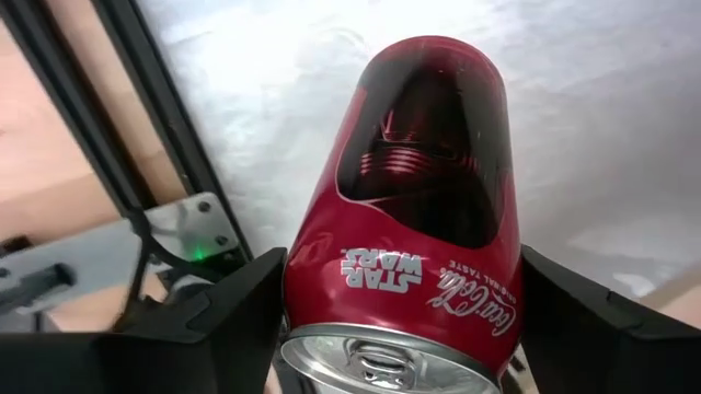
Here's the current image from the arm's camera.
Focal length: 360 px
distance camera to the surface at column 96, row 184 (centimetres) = 27.5
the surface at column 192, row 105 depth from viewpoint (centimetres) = 26.7
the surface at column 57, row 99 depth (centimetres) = 23.9
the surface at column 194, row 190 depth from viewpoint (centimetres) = 27.3
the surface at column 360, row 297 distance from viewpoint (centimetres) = 7.6
